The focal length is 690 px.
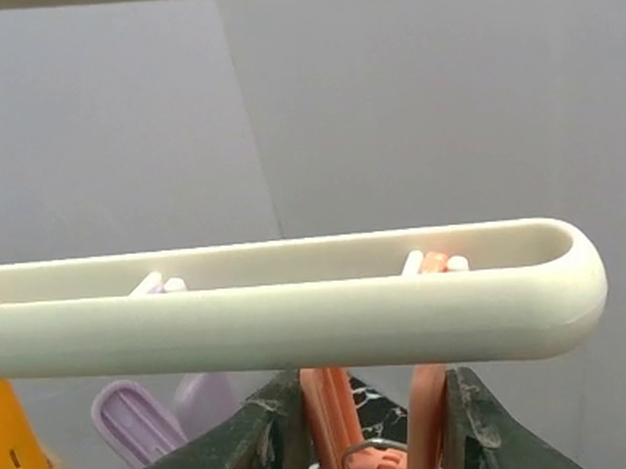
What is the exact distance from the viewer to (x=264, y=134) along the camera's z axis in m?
0.757

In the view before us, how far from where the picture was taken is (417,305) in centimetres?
10.6

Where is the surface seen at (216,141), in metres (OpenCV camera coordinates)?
(-0.096, -0.095, 0.747)

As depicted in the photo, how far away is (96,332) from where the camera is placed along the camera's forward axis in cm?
12.3

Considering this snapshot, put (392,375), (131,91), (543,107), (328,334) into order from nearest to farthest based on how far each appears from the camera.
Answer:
(328,334), (543,107), (131,91), (392,375)

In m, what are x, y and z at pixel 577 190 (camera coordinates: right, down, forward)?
(0.181, -0.031, 0.459)

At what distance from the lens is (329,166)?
0.685m

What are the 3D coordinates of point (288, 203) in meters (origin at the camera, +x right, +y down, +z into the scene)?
(-0.024, -0.033, 0.780)

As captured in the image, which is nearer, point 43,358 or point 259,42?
point 43,358

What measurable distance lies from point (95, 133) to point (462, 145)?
0.344m

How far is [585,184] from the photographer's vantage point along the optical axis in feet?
1.482

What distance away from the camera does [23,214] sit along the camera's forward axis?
660 mm

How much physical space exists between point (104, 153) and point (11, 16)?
13.3cm

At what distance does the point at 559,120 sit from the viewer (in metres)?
0.448

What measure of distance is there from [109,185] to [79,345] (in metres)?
0.596

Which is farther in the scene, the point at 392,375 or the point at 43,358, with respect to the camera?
the point at 392,375

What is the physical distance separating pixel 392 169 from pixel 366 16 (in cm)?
12.9

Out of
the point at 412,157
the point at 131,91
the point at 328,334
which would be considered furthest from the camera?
the point at 131,91

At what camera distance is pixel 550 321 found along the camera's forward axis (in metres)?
0.102

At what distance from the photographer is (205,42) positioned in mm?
712

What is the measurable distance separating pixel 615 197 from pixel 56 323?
1.298 feet

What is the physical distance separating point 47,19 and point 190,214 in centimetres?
22.2

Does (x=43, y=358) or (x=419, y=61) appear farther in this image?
(x=419, y=61)
